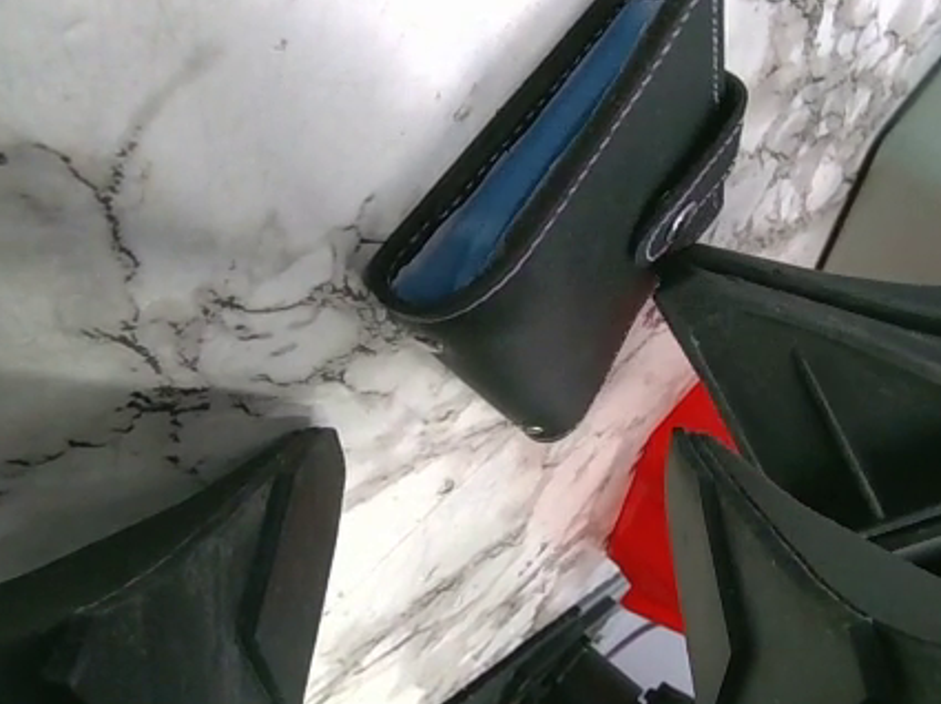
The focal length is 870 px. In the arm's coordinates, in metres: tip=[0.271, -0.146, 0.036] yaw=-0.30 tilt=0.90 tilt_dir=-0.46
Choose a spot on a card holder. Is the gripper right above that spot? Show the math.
Card holder: pixel (565, 220)
Going straight down, the gripper lands at: (388, 367)
Offset right in the picture ≈ 0.029 m
Offset up in the picture ≈ 0.028 m
Picture right, in the arm's axes = (cos(yaw), sin(yaw)) = (cos(-0.30), sin(-0.30)) = (0.955, -0.296)
Picture up, in the arm's axes = (-sin(yaw), cos(yaw)) = (0.296, 0.955)
Move = offset right * picture right + offset up * picture up = 0.029 * (0.955, -0.296) + 0.028 * (0.296, 0.955) = (0.036, 0.018) m
Target = tip + move = (0.271, -0.146) + (0.036, 0.018) = (0.307, -0.128) m
Distance to move = sqrt(0.036^2 + 0.018^2) = 0.040 m
Lined up (within 0.02 m)? 0.040 >= 0.02, so no
